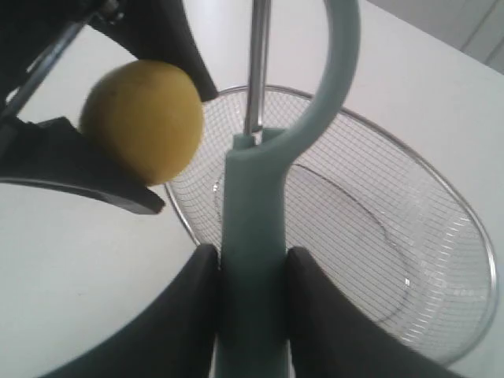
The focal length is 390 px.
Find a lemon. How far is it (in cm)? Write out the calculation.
Location: (142, 112)
Endpoints: (103, 78), (195, 152)
Apparent span = √((195 − 103)² + (152 − 78)²) = 118 px
Physical span ≈ 5.2 cm
Depth = focal length × physical span / apparent span = 390 × 5.2 / 118 = 17.2 cm
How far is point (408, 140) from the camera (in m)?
0.476
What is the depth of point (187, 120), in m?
0.177
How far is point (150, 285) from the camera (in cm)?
33.8
